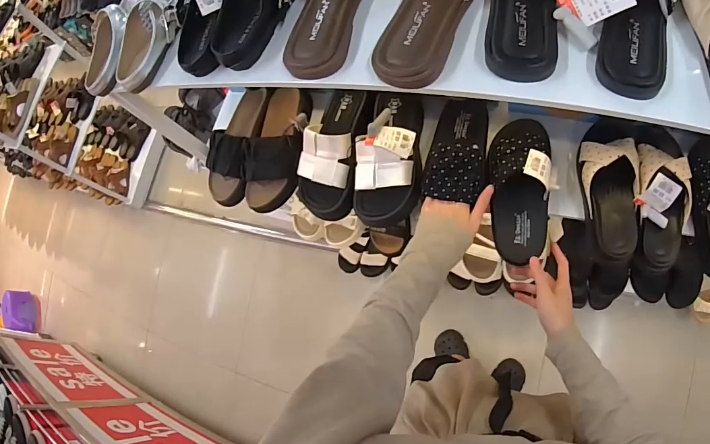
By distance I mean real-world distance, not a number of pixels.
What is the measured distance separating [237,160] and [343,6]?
0.42 metres

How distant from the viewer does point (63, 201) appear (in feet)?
7.67

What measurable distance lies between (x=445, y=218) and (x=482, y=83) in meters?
0.26

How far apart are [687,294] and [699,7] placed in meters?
0.73

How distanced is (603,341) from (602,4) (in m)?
1.40

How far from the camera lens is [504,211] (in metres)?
0.59

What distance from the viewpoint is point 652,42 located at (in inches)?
10.98

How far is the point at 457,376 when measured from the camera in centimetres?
61.2

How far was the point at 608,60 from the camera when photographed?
0.951 ft

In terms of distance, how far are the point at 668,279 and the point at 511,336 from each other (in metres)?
0.66

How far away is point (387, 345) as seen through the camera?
46.1 cm

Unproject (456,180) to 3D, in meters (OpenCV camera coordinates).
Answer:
(0.147, -0.060, 0.590)

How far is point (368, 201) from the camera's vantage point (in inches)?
26.01

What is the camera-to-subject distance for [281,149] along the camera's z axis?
2.353 ft

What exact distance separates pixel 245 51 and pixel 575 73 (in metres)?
0.34

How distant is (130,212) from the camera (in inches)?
79.90

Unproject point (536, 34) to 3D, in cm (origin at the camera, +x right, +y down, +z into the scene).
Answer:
(15.4, -16.8, 31.7)

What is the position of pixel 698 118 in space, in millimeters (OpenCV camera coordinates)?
(294, -92, 264)
